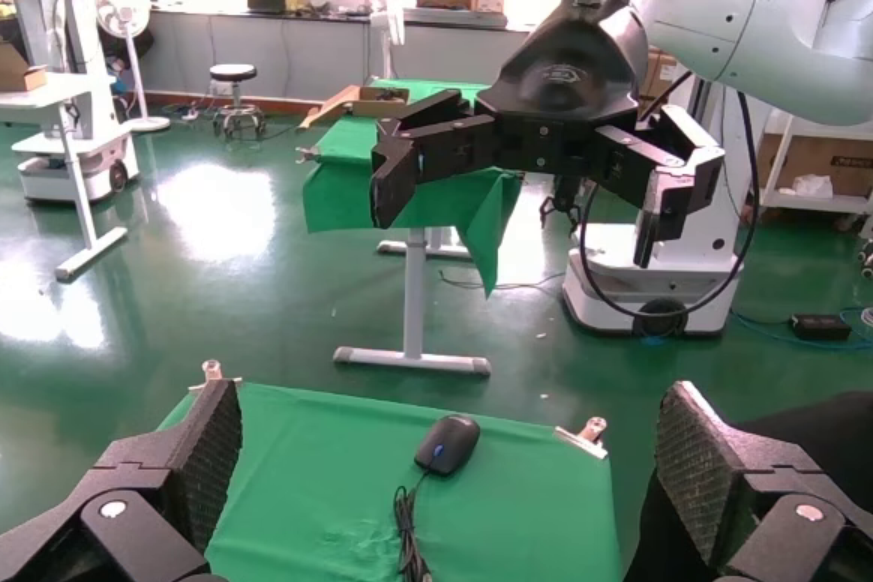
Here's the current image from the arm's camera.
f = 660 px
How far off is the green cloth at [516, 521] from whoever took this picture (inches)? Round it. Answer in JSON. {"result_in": 30}
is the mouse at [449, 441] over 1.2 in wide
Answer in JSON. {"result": true}
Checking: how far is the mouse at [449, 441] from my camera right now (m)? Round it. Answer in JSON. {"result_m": 0.84}
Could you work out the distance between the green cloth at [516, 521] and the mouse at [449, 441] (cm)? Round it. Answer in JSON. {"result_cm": 14}
